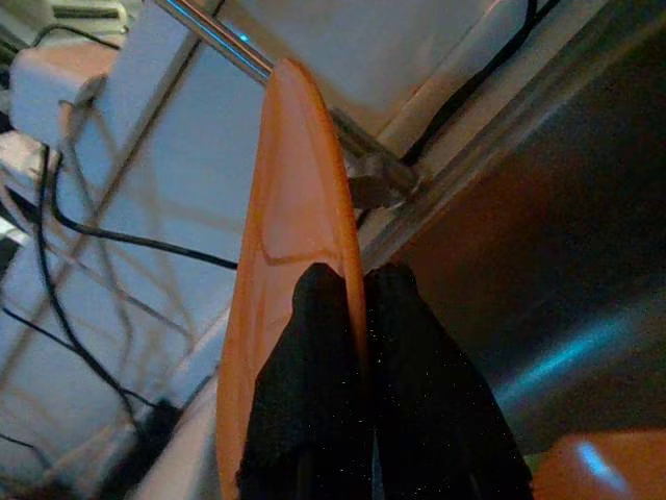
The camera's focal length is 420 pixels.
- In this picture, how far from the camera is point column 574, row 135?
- 0.243 meters or so.
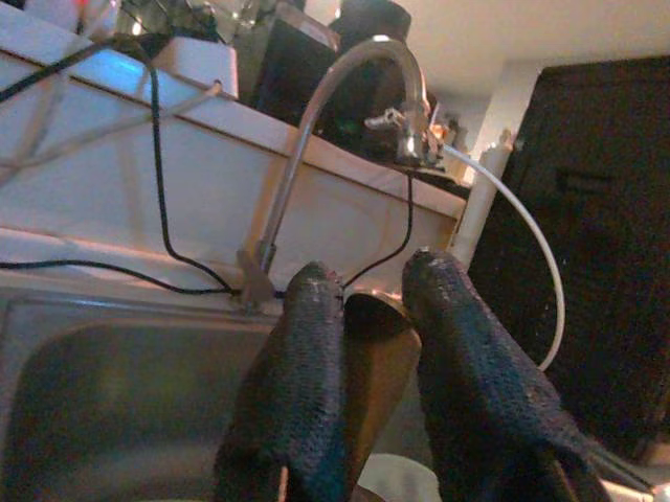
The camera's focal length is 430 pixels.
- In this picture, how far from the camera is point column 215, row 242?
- 0.536 meters or so.
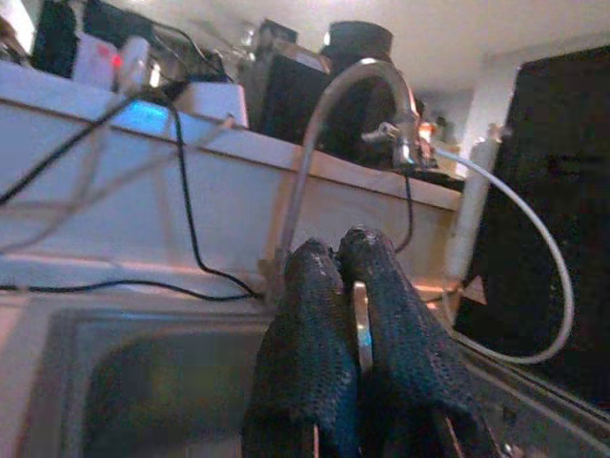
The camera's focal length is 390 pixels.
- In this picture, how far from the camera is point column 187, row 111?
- 0.452 meters or so.
